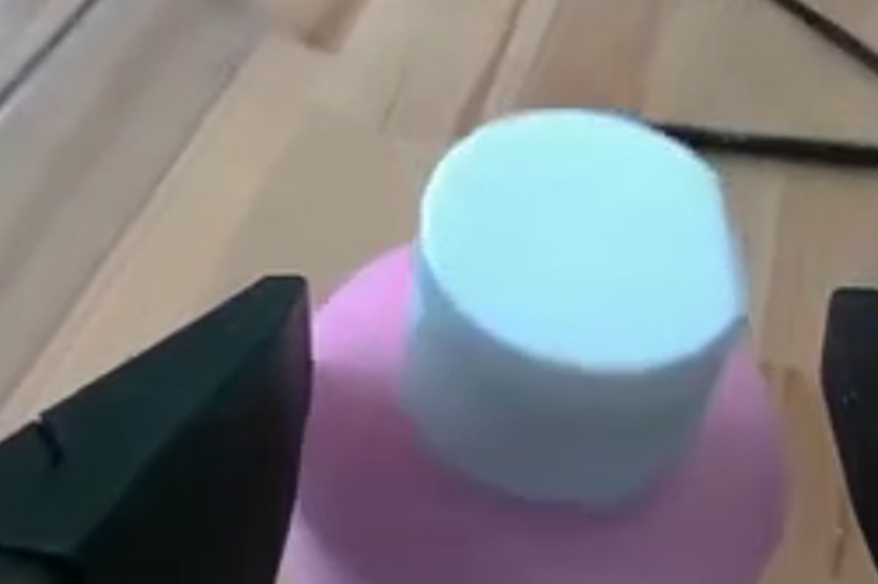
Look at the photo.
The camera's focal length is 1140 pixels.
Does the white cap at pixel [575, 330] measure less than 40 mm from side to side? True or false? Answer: true
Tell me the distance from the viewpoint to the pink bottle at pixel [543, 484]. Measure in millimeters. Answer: ~96 mm
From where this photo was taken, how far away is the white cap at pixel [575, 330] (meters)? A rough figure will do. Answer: ~0.08 m
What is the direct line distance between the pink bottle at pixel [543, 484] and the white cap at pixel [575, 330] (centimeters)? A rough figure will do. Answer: ~2 cm
